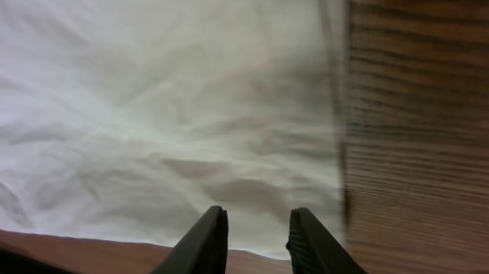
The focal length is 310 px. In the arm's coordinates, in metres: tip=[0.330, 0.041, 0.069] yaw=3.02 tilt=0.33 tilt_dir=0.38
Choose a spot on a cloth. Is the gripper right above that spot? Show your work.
Cloth: pixel (144, 106)
Where the gripper would land: (302, 98)
Error right in the image ≈ -0.100 m
Error up in the image ≈ -0.025 m
Image right, in the arm's axes = (cos(yaw), sin(yaw)) = (cos(3.02), sin(3.02)) = (-0.993, 0.121)
Image up, in the arm's axes = (-sin(yaw), cos(yaw)) = (-0.121, -0.993)
Move = error right * image right + error up * image up = -0.100 * (-0.993, 0.121) + (-0.025) * (-0.121, -0.993) = (0.102, 0.013) m
Goal = tip + move = (0.330, 0.041) + (0.102, 0.013) = (0.432, 0.054) m
Distance to move = sqrt(0.102^2 + 0.013^2) = 0.103 m
Lined up (within 0.02 m)? 0.103 >= 0.02, so no
